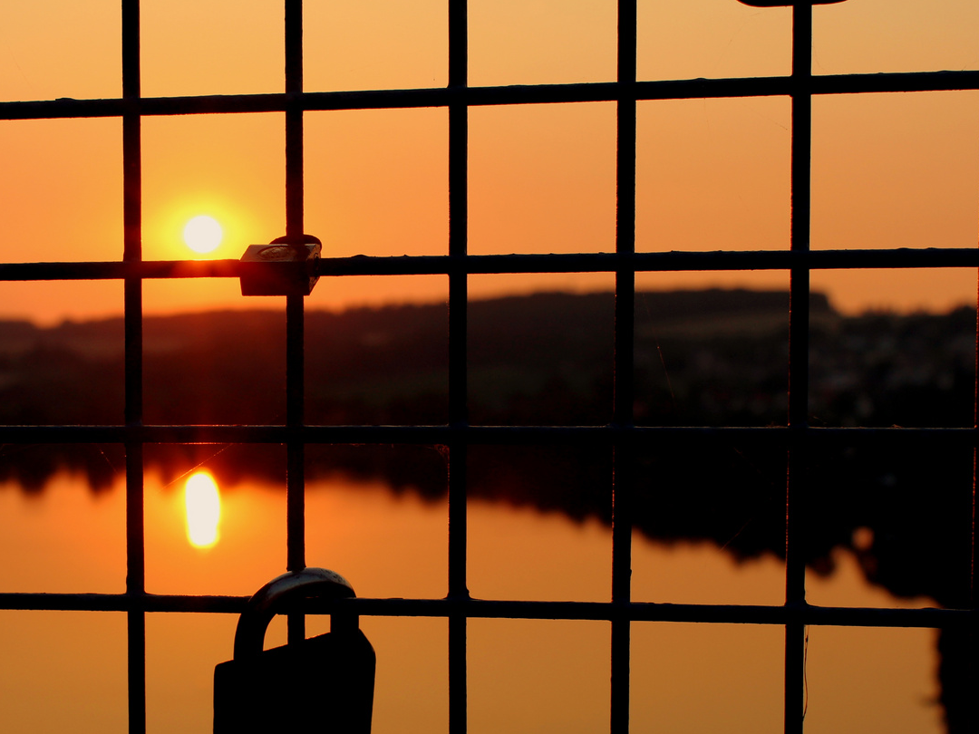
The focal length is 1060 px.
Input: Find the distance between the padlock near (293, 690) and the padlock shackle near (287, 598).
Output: Around 2.7 centimeters
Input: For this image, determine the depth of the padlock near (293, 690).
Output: Around 29.9 centimeters
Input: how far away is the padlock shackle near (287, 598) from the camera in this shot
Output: Around 29.4 centimeters
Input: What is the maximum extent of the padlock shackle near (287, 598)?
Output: Around 3.4 centimeters
